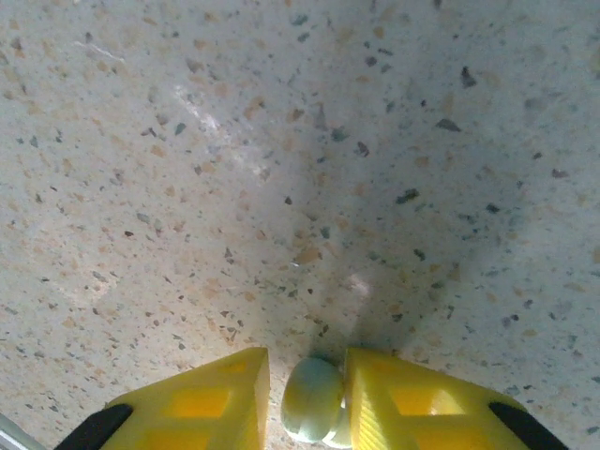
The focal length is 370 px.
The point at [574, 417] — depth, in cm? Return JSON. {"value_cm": 8.4}
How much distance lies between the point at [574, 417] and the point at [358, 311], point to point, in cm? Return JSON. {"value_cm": 5.6}
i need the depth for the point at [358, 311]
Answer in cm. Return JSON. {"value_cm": 8.4}
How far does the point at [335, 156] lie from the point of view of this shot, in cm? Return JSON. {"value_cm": 6.8}
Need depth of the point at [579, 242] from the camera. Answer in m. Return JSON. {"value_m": 0.065}
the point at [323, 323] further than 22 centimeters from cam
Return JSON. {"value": false}
